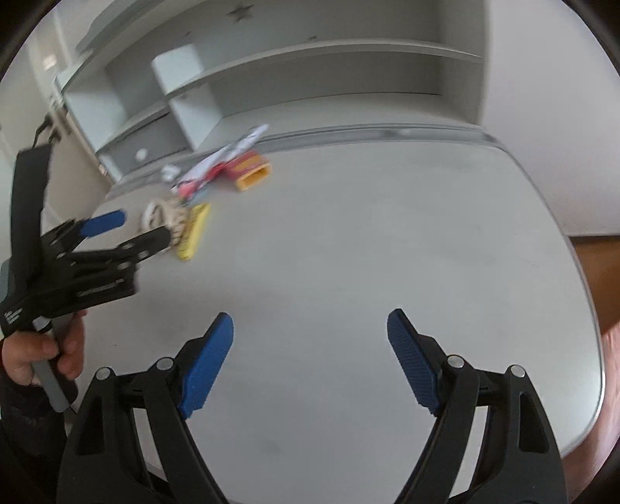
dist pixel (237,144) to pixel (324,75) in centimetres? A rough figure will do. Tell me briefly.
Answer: The actual distance between pixel (237,144) and pixel (324,75) is close to 24 centimetres.
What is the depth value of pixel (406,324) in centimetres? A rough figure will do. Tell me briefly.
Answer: Pixel (406,324) lies at roughly 9 centimetres from the camera.
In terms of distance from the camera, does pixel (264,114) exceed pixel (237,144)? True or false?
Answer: true
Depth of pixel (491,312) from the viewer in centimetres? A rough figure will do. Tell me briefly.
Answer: From the viewpoint of this photo, pixel (491,312) is 13 centimetres away.
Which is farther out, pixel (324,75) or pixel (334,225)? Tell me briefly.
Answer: Of the pair pixel (324,75) and pixel (334,225), the one farther out is pixel (324,75).
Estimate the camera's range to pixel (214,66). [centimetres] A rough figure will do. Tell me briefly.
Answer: Measured from the camera, pixel (214,66) is 33 centimetres away.
